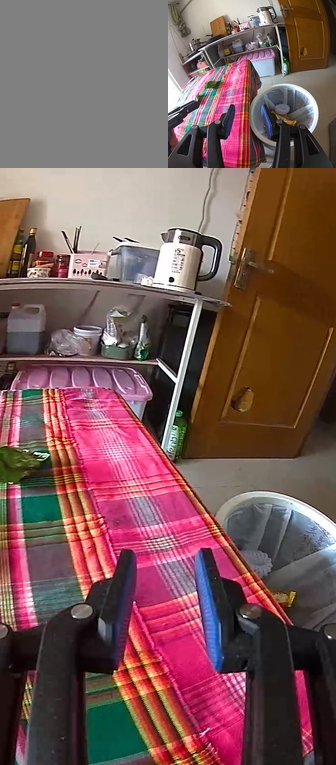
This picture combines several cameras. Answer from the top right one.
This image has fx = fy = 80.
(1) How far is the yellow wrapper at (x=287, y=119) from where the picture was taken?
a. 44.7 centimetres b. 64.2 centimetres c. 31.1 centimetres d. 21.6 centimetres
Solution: c
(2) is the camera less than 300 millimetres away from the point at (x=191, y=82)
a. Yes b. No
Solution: b
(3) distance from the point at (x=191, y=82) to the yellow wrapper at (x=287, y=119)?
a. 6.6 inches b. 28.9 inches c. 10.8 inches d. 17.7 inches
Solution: b
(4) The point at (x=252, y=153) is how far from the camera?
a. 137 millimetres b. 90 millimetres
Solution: a
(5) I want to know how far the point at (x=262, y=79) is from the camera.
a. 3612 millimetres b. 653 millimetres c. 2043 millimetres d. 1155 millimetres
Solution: d
